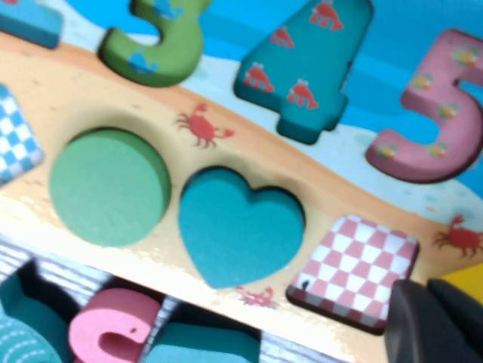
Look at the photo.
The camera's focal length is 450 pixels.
The teal heart at 242,234 measures 3.2 cm across.
